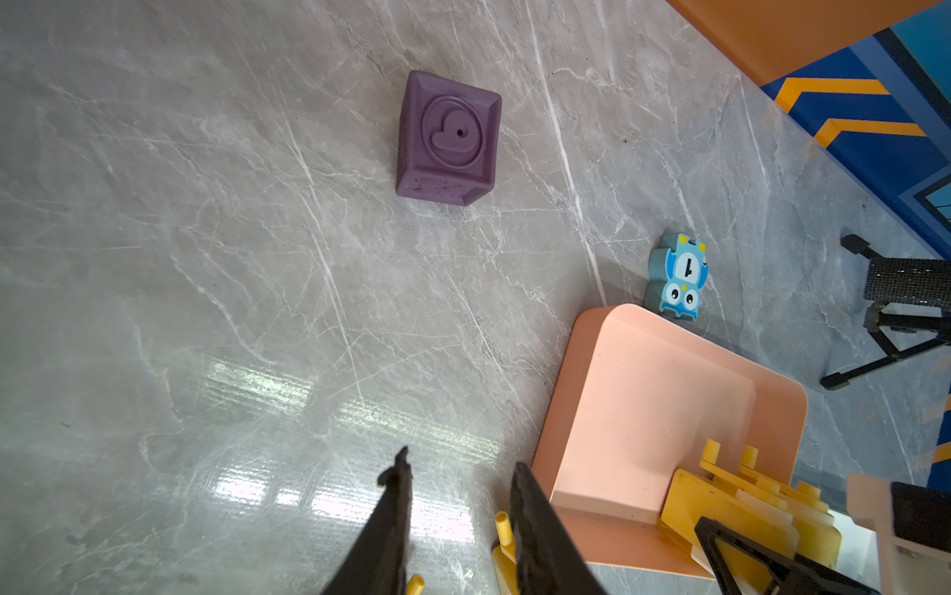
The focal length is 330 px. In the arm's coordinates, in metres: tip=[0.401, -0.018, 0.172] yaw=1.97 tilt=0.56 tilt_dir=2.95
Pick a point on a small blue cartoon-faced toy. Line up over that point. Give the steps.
Small blue cartoon-faced toy: at (678, 267)
Where the gripper would land: (395, 365)
Offset right in the picture ≈ 0.251 m
Offset up in the picture ≈ 0.069 m
Picture right, in the arm's axes = (cos(yaw), sin(yaw)) = (cos(1.97), sin(1.97)) = (-0.389, 0.921)
Picture up, in the arm's axes = (-sin(yaw), cos(yaw)) = (-0.921, -0.389)
Move = offset right × picture right + offset up × picture up = 0.251 × (-0.389, 0.921) + 0.069 × (-0.921, -0.389) = (-0.161, 0.204) m
New position = tip + move = (0.401, -0.018) + (-0.161, 0.204) = (0.240, 0.186) m
Distance to move = √((-0.161)² + 0.204²) = 0.260 m
Lined up before moving (within 0.02 m)? 0.260 ≥ 0.02, so no
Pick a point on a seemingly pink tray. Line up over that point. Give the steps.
Seemingly pink tray: at (652, 391)
Where the gripper would land: (395, 365)
Offset right in the picture ≈ 0.241 m
Offset up in the picture ≈ -0.040 m
Picture right, in the arm's axes = (cos(yaw), sin(yaw)) = (cos(1.97), sin(1.97)) = (-0.389, 0.921)
Picture up, in the arm's axes = (-sin(yaw), cos(yaw)) = (-0.921, -0.389)
Move = offset right × picture right + offset up × picture up = 0.241 × (-0.389, 0.921) + (-0.040) × (-0.921, -0.389) = (-0.057, 0.238) m
New position = tip + move = (0.401, -0.018) + (-0.057, 0.238) = (0.344, 0.220) m
Distance to move = √((-0.057)² + 0.238²) = 0.245 m
Lined up before moving (within 0.02 m)? 0.245 ≥ 0.02, so no
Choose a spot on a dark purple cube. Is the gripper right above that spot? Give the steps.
Dark purple cube: at (450, 116)
Where the gripper would land: (395, 365)
Offset right in the picture ≈ 0.026 m
Offset up in the picture ≈ 0.146 m
Picture right, in the arm's axes = (cos(yaw), sin(yaw)) = (cos(1.97), sin(1.97)) = (-0.389, 0.921)
Picture up, in the arm's axes = (-sin(yaw), cos(yaw)) = (-0.921, -0.389)
Move = offset right × picture right + offset up × picture up = 0.026 × (-0.389, 0.921) + 0.146 × (-0.921, -0.389) = (-0.145, -0.033) m
New position = tip + move = (0.401, -0.018) + (-0.145, -0.033) = (0.256, -0.051) m
Distance to move = √((-0.145)² + (-0.033)²) = 0.149 m
Lined up (within 0.02 m)? 0.149 ≥ 0.02, so no
